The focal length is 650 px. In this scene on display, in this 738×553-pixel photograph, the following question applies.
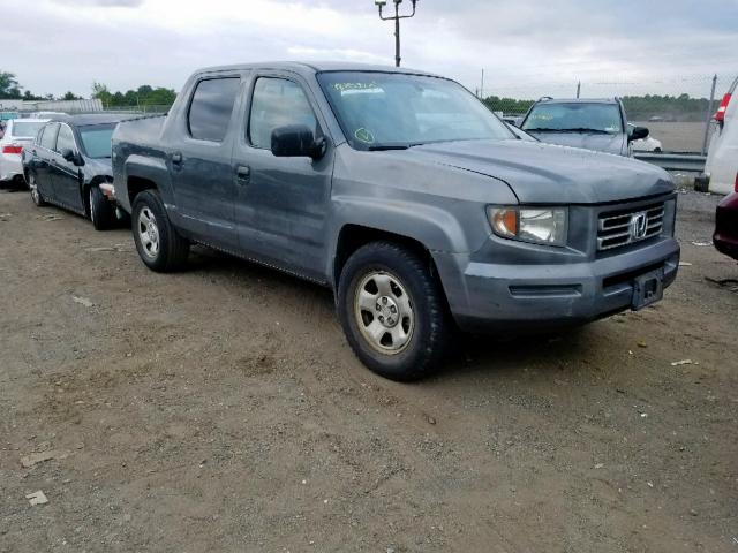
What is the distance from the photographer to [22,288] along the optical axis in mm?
6078

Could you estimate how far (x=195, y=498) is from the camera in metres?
2.83

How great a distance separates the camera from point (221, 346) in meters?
4.55

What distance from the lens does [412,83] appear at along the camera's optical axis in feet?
15.5

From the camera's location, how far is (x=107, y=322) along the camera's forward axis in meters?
5.07

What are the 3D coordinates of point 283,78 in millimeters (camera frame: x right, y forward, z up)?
(-602, 4586, 1385)

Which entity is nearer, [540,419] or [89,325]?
[540,419]

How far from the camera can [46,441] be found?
3.29 metres

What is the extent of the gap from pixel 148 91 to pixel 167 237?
47.2 metres

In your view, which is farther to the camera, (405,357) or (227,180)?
(227,180)

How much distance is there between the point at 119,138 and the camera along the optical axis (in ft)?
21.5

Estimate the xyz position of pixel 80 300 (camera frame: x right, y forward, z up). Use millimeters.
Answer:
(-2499, 5664, -204)

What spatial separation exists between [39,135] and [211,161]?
7054 millimetres

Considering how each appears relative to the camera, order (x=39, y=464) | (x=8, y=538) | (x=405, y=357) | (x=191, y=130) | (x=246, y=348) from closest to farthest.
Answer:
(x=8, y=538) → (x=39, y=464) → (x=405, y=357) → (x=246, y=348) → (x=191, y=130)

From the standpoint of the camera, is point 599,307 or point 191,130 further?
point 191,130

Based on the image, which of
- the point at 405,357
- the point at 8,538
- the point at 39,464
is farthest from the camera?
the point at 405,357

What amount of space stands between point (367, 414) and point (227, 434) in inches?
29.3

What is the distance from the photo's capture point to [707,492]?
112 inches

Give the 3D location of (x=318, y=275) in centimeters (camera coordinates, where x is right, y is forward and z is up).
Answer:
(-33, 432, 0)

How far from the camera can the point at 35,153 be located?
418 inches

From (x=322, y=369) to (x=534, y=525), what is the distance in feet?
6.02

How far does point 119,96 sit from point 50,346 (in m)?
44.4

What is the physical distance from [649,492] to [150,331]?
3518 millimetres
